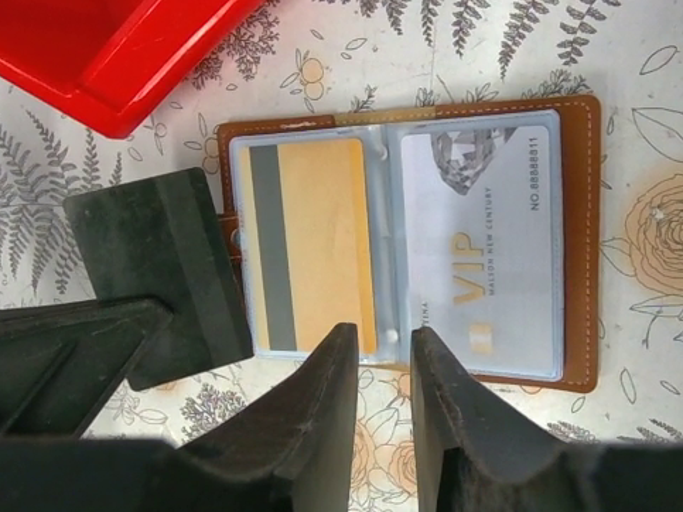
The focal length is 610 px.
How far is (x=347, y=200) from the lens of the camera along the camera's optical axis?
0.236 meters

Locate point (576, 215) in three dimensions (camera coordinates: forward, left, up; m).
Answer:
(0.201, -0.079, 0.014)

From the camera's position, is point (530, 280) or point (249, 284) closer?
point (530, 280)

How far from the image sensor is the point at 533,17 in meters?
0.205

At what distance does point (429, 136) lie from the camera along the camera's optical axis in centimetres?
21.9

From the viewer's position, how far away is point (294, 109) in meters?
0.256

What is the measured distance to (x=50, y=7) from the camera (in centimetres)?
26.1

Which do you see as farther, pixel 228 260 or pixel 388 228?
pixel 228 260

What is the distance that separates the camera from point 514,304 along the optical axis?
0.212 m

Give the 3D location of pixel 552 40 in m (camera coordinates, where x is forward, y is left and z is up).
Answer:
(0.203, -0.072, 0.073)

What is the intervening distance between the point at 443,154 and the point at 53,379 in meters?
0.171

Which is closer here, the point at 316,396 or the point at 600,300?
the point at 316,396

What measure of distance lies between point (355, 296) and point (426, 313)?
0.029 m

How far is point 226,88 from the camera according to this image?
27.1 centimetres

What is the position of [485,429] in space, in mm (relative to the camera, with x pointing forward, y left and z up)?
(82, -20, -24)

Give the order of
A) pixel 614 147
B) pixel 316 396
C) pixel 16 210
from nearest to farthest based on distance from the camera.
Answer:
pixel 316 396
pixel 614 147
pixel 16 210

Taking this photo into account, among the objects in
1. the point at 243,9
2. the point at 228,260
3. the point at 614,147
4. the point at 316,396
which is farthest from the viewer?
the point at 228,260

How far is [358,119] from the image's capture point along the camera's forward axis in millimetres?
242

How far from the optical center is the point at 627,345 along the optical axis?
0.207 m

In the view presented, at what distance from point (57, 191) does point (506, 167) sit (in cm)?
24.3

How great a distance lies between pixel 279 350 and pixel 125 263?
0.071 m

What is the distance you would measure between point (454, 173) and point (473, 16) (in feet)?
0.184
